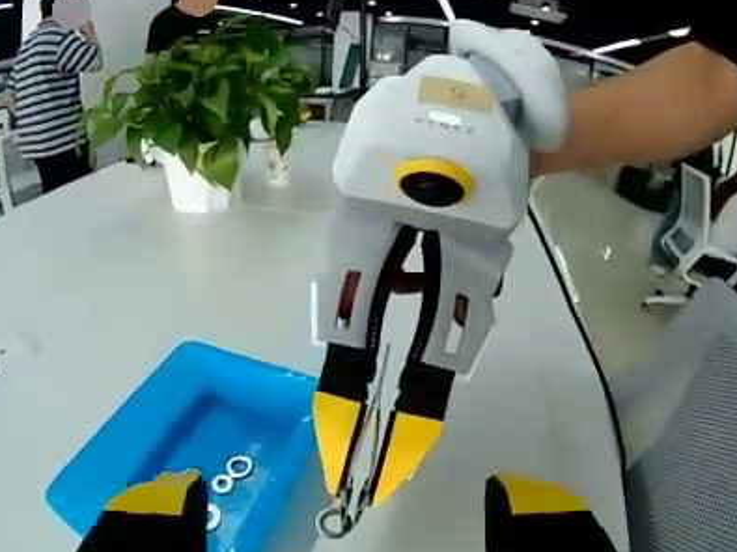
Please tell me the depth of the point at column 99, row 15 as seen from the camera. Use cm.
about 198.2 centimetres
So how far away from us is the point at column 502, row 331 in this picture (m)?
about 0.412 metres
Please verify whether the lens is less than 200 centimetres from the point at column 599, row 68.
no
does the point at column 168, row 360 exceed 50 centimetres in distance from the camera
no
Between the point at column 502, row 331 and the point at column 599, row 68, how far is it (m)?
about 6.163 metres
